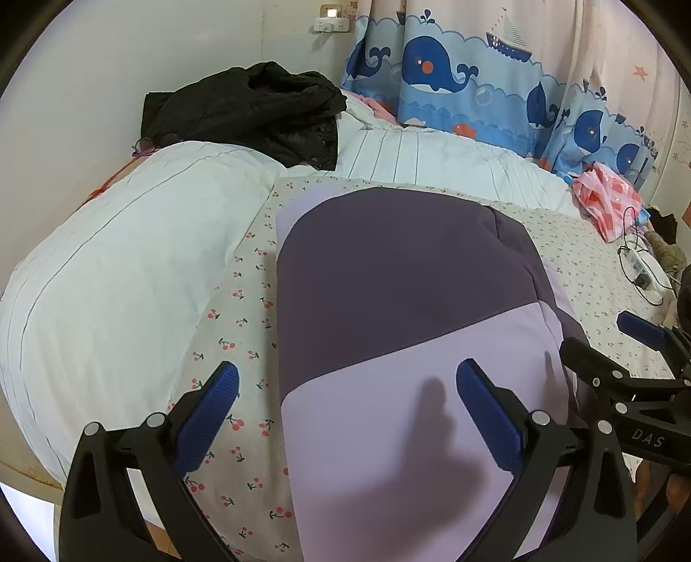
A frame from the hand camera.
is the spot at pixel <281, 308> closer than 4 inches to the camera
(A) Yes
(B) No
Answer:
(B) No
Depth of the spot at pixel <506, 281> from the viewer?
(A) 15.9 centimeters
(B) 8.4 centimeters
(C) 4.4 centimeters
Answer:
(A) 15.9 centimeters
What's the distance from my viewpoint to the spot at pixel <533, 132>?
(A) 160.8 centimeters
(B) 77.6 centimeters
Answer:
(B) 77.6 centimeters
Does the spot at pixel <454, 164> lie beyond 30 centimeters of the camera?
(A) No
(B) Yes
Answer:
(B) Yes
